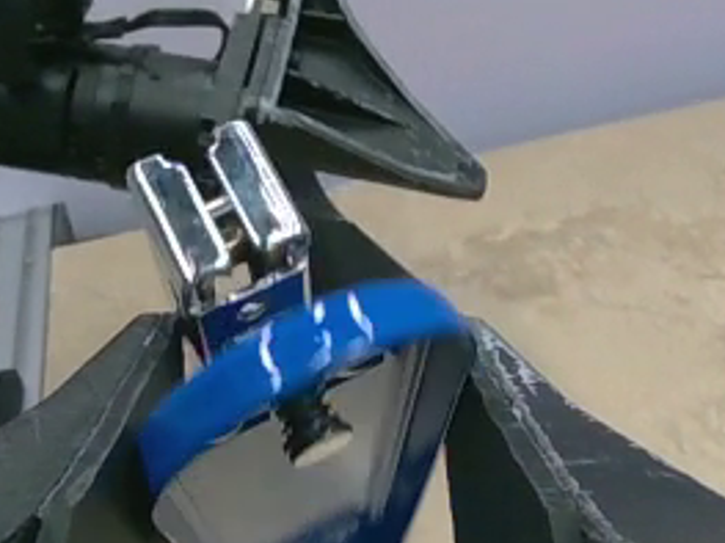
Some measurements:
Give the 3D distance separating the point at (533, 4) and the point at (95, 301). In centimetres, please. No need to be exact. Write numbers in words. thirty-eight centimetres
the camera and the point at (533, 4) less than 60 centimetres apart? no
From the viewpoint of this shot, is the point at (95, 301) under 49 centimetres away? no
